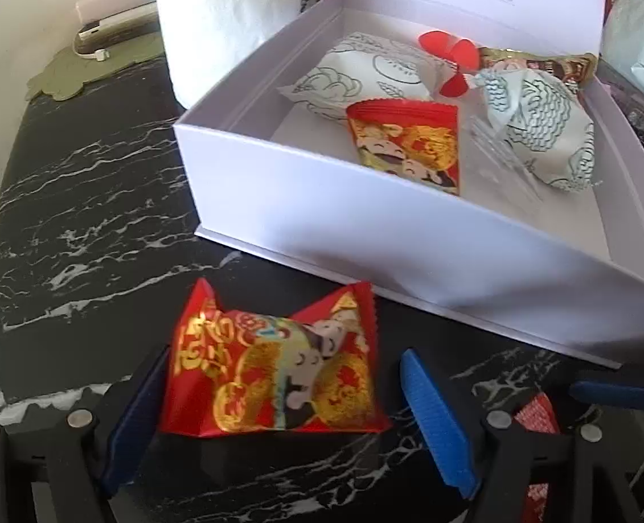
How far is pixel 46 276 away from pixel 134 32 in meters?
0.285

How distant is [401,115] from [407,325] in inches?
3.66

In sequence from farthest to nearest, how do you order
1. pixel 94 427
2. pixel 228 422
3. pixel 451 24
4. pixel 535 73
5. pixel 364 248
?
1. pixel 451 24
2. pixel 535 73
3. pixel 364 248
4. pixel 228 422
5. pixel 94 427

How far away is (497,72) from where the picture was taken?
0.488 ft

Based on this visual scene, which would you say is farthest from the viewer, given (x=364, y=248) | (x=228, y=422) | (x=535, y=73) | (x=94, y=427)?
(x=535, y=73)

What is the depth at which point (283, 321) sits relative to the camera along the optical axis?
106mm

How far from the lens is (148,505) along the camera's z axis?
0.088 m

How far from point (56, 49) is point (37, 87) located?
0.107 m

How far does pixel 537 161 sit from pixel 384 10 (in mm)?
170

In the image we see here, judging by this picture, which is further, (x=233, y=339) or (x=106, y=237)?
(x=106, y=237)

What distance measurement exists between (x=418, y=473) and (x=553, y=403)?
6.8cm

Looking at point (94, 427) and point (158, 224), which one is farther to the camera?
point (158, 224)

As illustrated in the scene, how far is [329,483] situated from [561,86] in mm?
214

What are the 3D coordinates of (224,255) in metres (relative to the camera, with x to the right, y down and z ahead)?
(-0.041, -0.002, 0.144)

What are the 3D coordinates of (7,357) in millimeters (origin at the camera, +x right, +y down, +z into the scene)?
(-140, 46, 106)

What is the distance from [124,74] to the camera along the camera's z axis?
0.231 metres

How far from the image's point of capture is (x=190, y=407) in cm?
8.9

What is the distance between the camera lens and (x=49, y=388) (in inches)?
4.07

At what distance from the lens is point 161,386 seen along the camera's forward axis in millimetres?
93

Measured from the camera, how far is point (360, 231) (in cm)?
11.4

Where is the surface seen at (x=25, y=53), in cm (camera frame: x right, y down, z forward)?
(-35.1, -25.1, 24.8)

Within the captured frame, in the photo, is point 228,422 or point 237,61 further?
point 237,61

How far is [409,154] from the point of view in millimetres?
144
